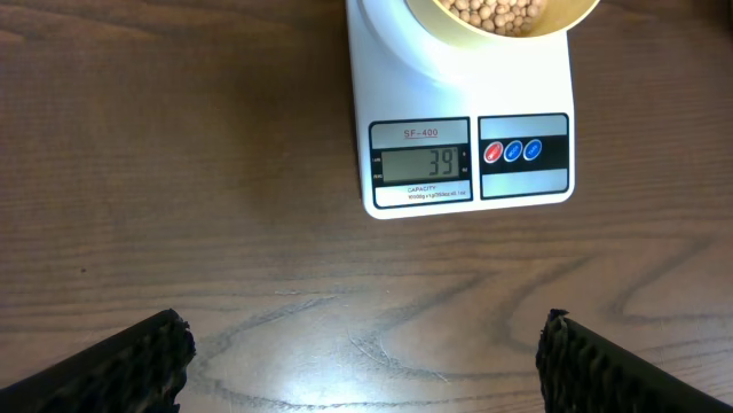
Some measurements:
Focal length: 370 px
What's the span of the display at (428, 164) along its longest direction?
5.1 centimetres

open gripper how much for the display at (428, 164)?
2.1 centimetres

What's the depth of the white scale at (466, 113) in this frame?
24.3 centimetres

